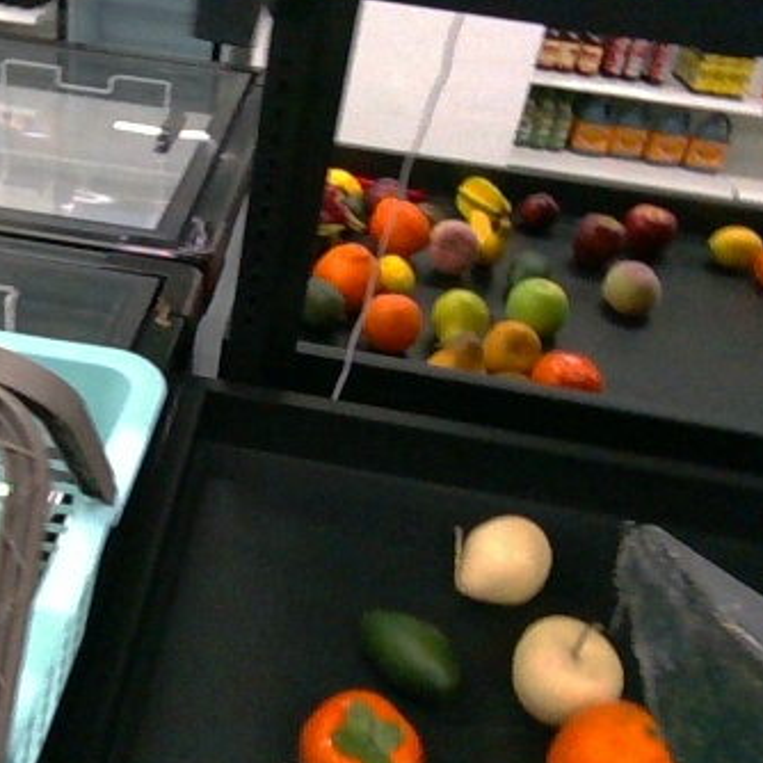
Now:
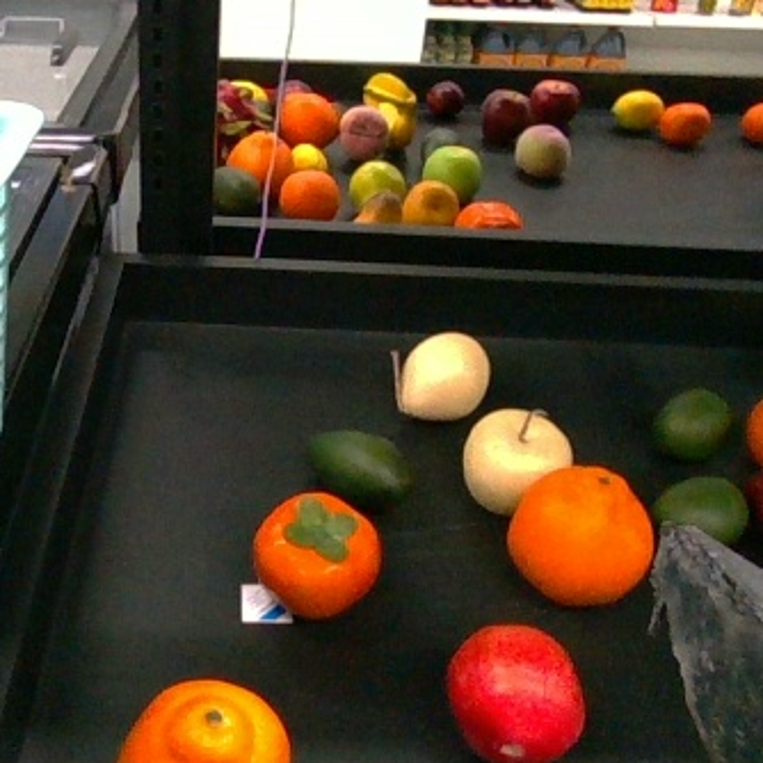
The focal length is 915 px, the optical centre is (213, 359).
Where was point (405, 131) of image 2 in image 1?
[495, 249]
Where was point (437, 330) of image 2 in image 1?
[504, 493]
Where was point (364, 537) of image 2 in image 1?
[408, 748]
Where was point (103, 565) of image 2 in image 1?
[156, 725]
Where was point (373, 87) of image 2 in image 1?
[467, 190]
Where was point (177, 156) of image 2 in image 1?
[271, 297]
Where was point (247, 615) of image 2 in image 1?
out of view
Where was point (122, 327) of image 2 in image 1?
[196, 450]
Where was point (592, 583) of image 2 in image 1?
out of view
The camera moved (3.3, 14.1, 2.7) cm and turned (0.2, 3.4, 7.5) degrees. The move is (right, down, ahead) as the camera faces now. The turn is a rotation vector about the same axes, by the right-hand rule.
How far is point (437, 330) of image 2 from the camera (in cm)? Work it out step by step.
Same point in image 1: (504, 493)
Lens distortion: small
Without the rotation = (504, 493) rotated by (-0.2, -3.4, -7.5) degrees = (460, 459)
Shift in y = 459 - 330 = 129 px
Pixels from centre = 459 - 359 = 100 px
Depth = (focal length × move down - pixels from centre × move ahead) / shift = (915 × 14.1 - 100 × 2.7) / 129 = (12901.5 - 270) / 129 = 12631.5 / 129 = 97.9 cm
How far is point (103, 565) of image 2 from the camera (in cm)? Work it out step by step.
Same point in image 1: (156, 725)
Lens distortion: small
Without the rotation = (156, 725) rotated by (-0.2, -3.4, -7.5) degrees = (150, 738)
Shift in y = 738 - 565 = 173 px
Pixels from centre = 738 - 359 = 379 px
Depth = (focal length × move down - pixels from centre × move ahead) / shift = (915 × 14.1 - 379 × 2.7) / 173 = (12901.5 - 1023.3) / 173 = 11878.2 / 173 = 68.7 cm
